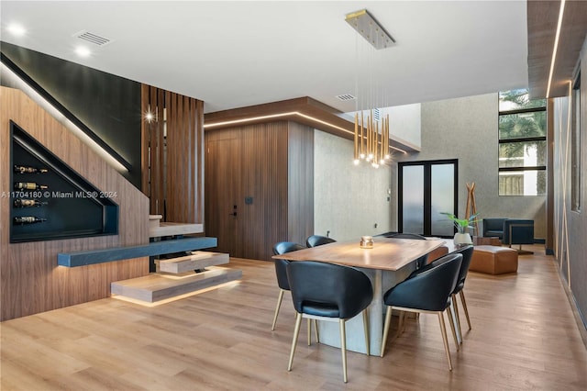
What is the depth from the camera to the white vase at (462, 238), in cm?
707.8
